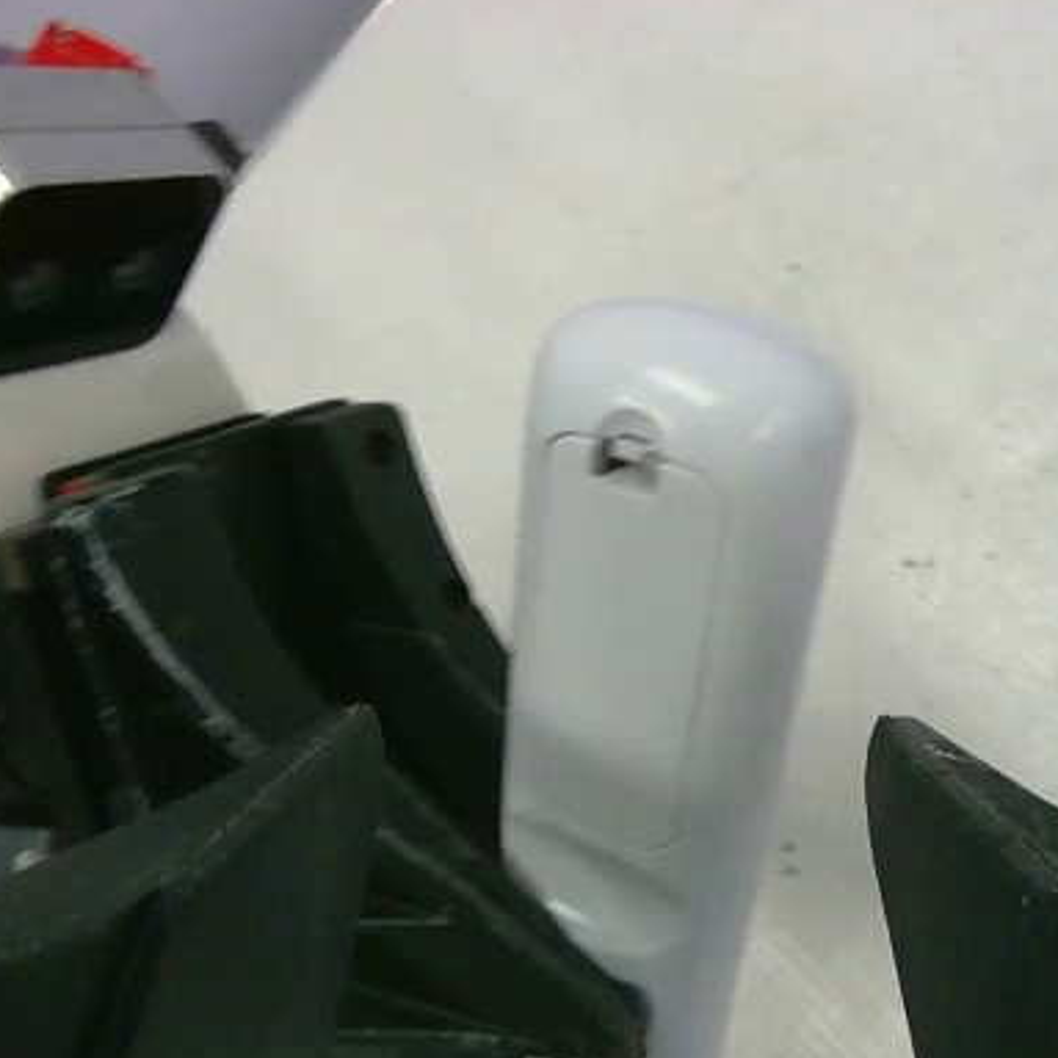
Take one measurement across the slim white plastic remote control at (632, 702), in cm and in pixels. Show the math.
Real size ≈ 4.1 cm
Edge pixels: (512, 678), (786, 733)
Size in the image = √((786 − 512)² + (733 − 678)²) = 279 px
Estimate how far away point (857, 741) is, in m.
0.354
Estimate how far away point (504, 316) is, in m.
0.464
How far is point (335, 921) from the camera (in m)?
0.129
